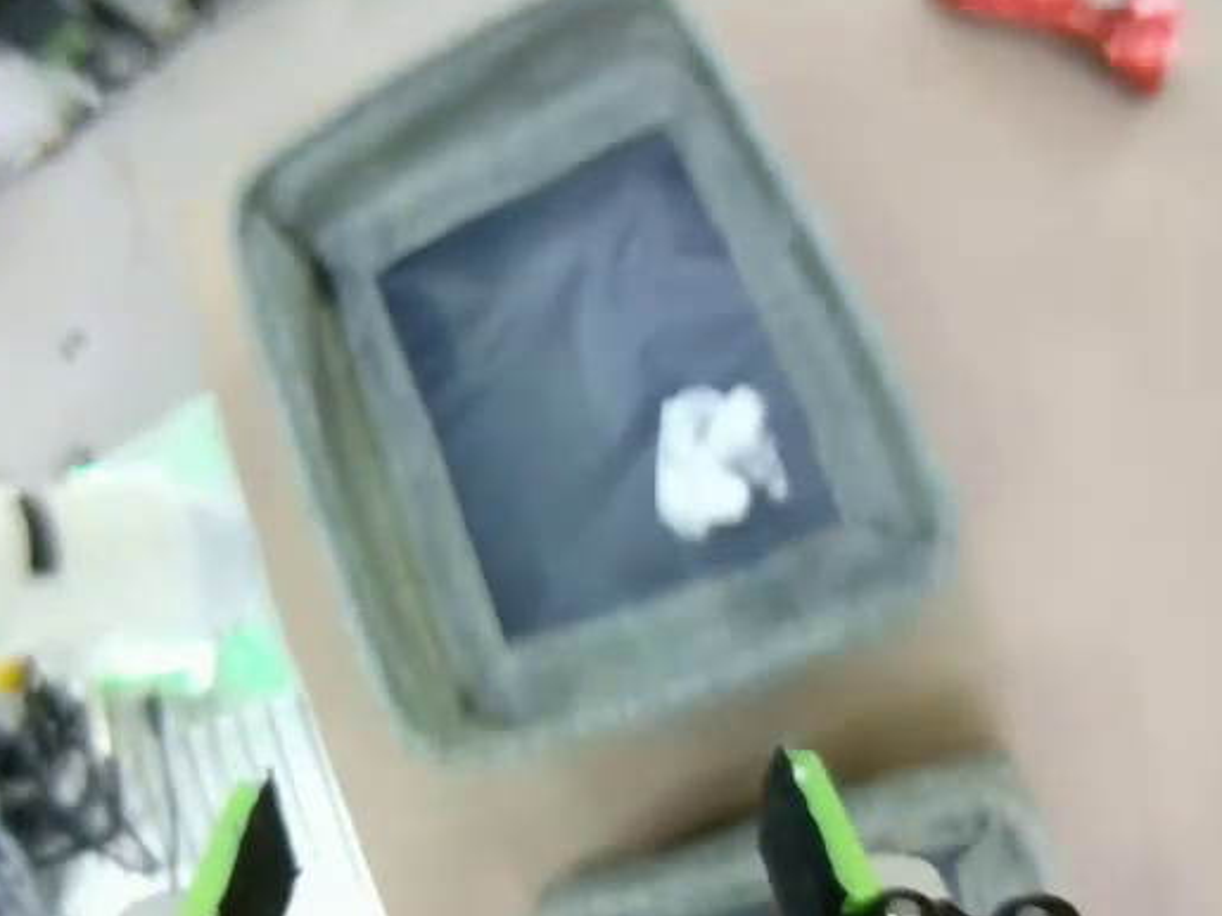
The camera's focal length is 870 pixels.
Input: Planning a pinch grasp: is the white tissue wad narrower than the 3.5 in finger gap?
Output: Yes
Input: How far do you reckon the white tissue wad located at (717, 468) is from the red can located at (1061, 20)? No need to be exact.
Output: 11 in
